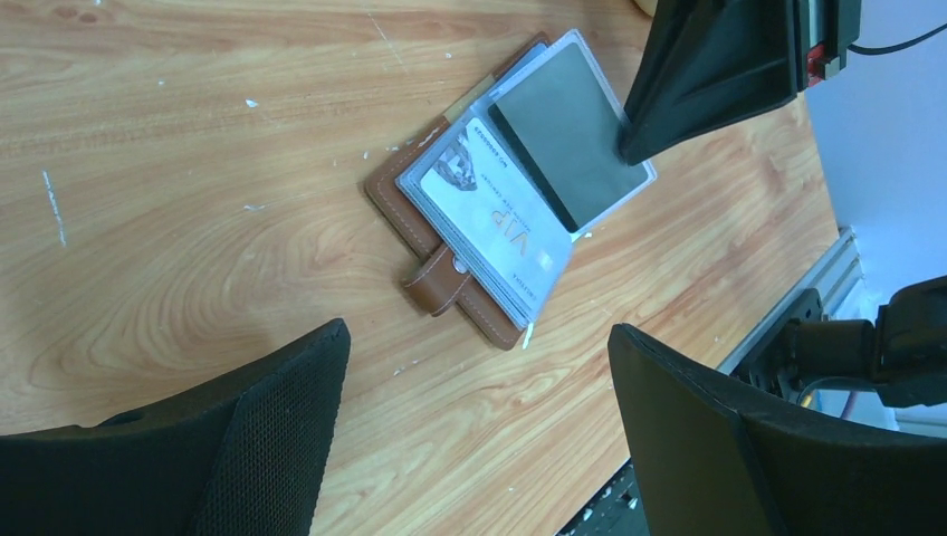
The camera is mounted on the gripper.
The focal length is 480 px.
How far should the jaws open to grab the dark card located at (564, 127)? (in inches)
2.2
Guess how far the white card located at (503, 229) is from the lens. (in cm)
23.3
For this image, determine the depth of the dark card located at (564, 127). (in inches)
9.6
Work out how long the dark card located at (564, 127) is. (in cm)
8.4
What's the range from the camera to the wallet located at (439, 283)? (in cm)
20.9
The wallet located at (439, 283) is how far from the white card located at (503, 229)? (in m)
0.045
